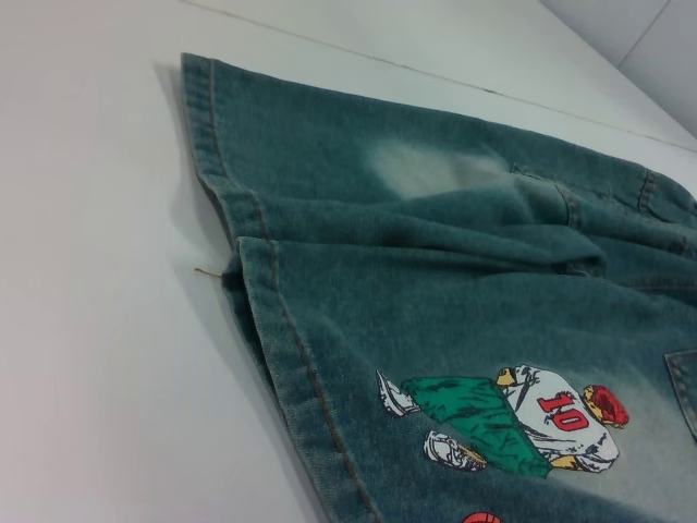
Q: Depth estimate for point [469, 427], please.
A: 0.270 meters.
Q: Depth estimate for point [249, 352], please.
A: 0.252 meters.
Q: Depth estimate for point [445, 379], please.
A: 0.286 meters.
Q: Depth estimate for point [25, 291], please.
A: 0.226 meters.
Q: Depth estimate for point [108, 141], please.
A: 0.310 meters.
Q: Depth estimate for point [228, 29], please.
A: 0.473 meters.
